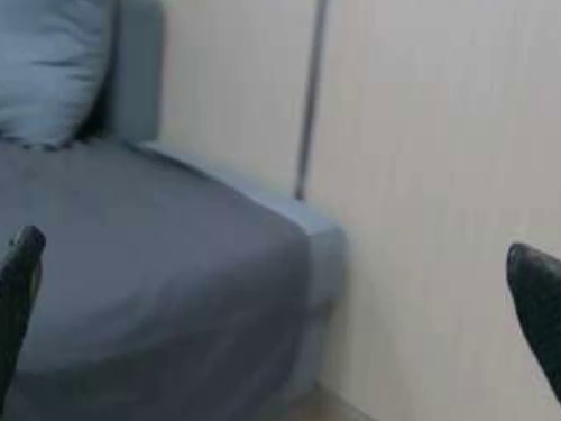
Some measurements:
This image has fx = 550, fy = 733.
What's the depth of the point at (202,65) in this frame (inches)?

About 51.0 inches

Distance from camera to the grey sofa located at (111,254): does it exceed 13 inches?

Yes

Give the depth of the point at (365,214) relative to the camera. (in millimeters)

About 1086 millimeters

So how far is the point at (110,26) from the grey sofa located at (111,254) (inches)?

About 24.2 inches

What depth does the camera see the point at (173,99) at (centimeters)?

About 135.6 centimeters

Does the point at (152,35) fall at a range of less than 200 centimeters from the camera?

Yes

